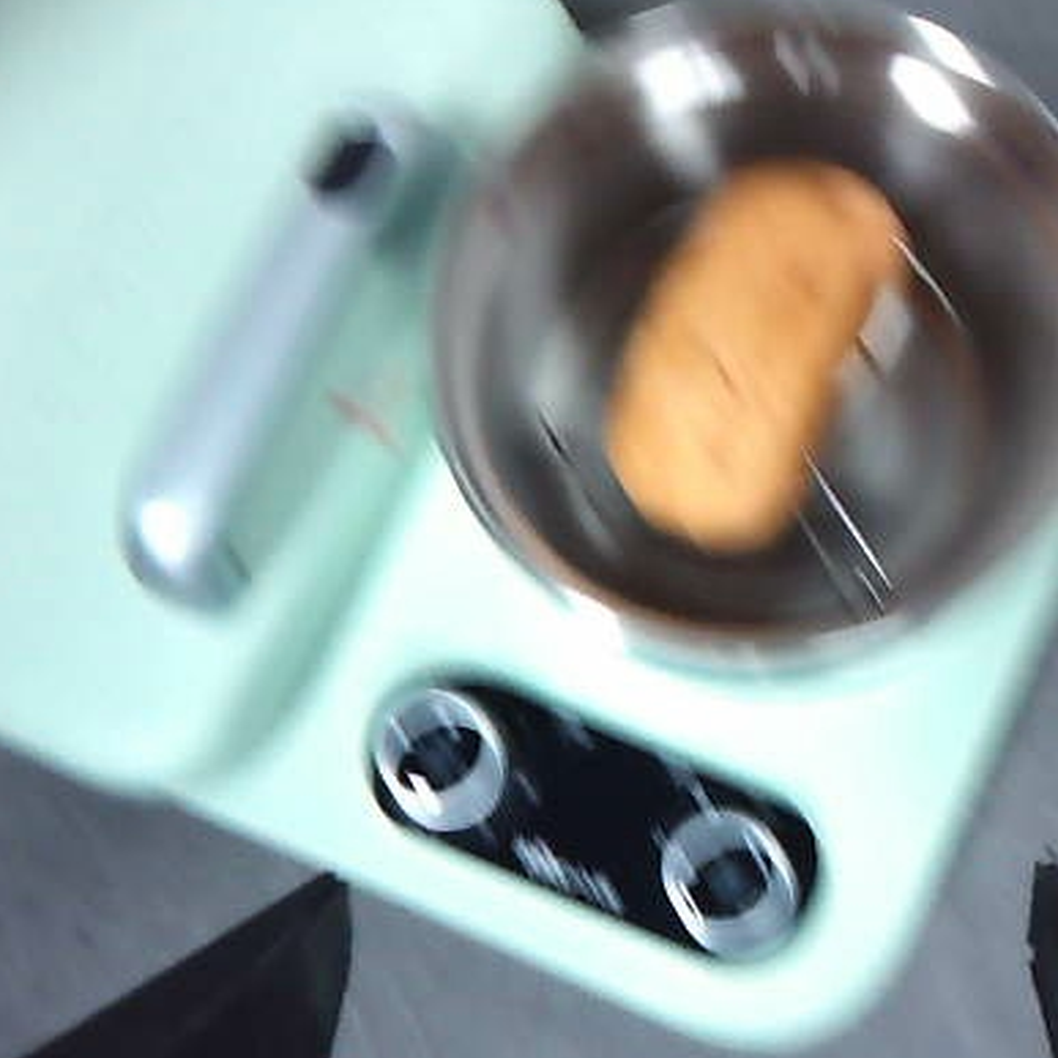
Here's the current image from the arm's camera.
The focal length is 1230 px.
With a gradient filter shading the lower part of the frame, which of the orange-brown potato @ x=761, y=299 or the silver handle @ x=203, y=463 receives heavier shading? the silver handle
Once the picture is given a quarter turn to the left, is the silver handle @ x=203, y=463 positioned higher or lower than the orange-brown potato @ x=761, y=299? lower
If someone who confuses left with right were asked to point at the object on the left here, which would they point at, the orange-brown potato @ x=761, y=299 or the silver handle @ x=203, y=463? the orange-brown potato
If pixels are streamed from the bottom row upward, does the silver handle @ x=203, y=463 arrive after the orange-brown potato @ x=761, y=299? no
